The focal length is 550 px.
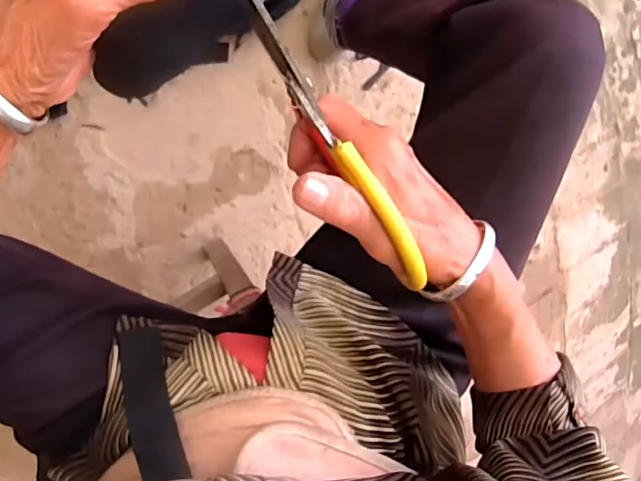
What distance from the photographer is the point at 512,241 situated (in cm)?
45.2

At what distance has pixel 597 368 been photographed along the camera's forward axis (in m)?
1.27

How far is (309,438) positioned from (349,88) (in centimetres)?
59.1

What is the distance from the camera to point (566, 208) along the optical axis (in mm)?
1057

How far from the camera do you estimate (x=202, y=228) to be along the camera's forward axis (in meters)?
0.79

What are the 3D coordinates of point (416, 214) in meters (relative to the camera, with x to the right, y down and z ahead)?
(0.050, -0.013, 0.285)

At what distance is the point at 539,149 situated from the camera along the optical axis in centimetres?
40.7

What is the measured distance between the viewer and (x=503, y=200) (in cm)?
43.1

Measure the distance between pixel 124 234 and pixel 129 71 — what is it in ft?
0.77

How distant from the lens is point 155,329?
40.2 centimetres

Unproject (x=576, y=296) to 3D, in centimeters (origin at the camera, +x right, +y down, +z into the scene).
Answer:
(57.4, 14.0, 113.8)

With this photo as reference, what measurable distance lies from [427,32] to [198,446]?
15.21 inches

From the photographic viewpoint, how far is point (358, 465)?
352mm

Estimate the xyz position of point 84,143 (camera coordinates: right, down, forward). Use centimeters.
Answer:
(-32.5, -13.0, 70.2)

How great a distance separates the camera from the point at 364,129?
0.958 feet
